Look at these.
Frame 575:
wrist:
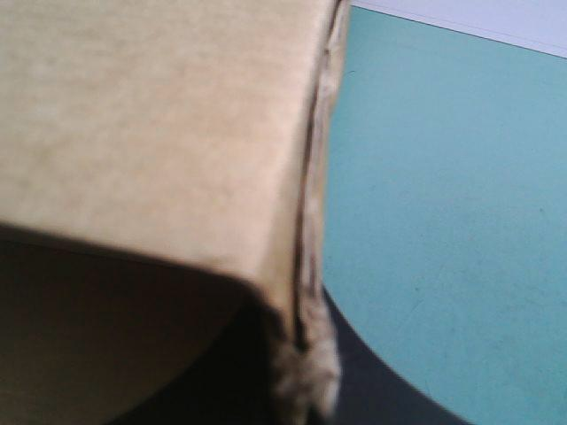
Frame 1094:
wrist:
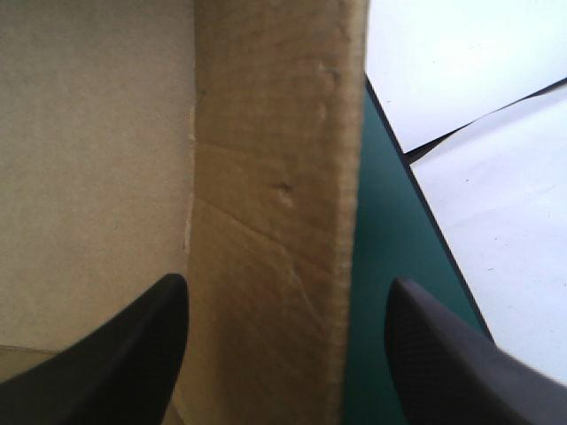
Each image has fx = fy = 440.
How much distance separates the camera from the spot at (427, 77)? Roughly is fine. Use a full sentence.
The camera is separated from the spot at (427, 77) by 26 cm.
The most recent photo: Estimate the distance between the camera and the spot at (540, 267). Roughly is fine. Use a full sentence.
Relative to the camera, the spot at (540, 267) sits at a depth of 27 cm.
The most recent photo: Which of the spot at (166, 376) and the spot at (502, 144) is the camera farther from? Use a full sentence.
Of the two, the spot at (166, 376) and the spot at (502, 144), the farther is the spot at (502, 144).
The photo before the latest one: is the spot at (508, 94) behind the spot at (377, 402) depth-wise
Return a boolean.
true
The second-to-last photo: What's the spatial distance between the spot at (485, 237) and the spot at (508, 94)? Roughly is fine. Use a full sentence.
The direct distance between the spot at (485, 237) and the spot at (508, 94) works out to 17 cm.
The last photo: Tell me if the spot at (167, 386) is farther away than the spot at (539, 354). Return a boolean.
false
